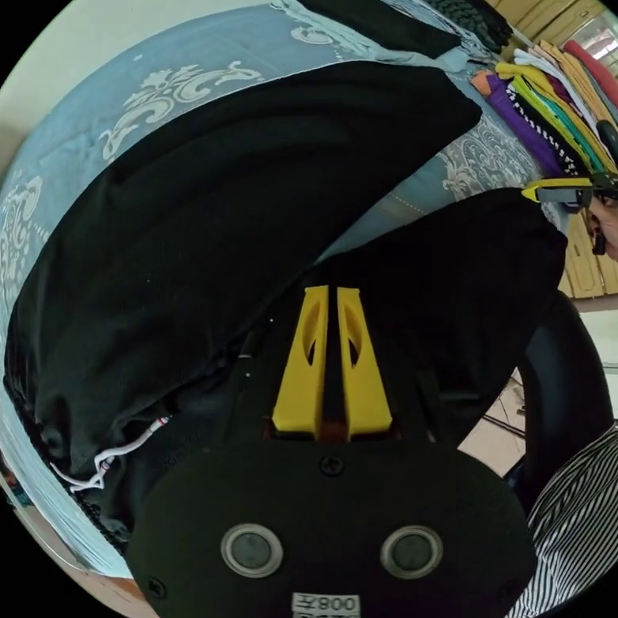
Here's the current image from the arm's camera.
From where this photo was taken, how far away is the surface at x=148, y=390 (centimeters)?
17.3 cm
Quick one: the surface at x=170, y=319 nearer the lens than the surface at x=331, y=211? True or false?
true
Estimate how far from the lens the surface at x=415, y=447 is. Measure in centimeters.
4.9 cm
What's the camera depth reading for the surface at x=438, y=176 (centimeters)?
25.2 cm
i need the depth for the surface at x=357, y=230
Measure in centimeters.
23.3 cm
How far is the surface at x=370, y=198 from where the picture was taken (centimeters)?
23.5 cm
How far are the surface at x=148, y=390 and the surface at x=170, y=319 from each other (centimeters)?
7.2 cm
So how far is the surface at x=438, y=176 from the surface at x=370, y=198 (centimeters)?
13.1 cm
